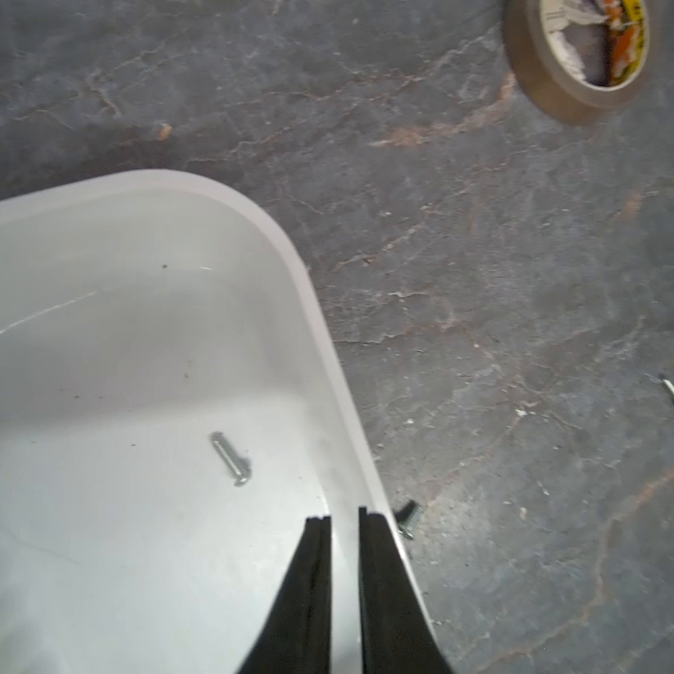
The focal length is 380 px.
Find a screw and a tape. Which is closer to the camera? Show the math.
Screw: at (238, 467), depth ≈ 18.2 cm
Tape: at (572, 99), depth ≈ 22.3 cm
Compare the depths: 18.2 < 22.3
Closer to the camera: screw
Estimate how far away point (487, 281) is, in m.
0.222
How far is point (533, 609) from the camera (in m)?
0.220
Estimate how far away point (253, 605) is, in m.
0.181
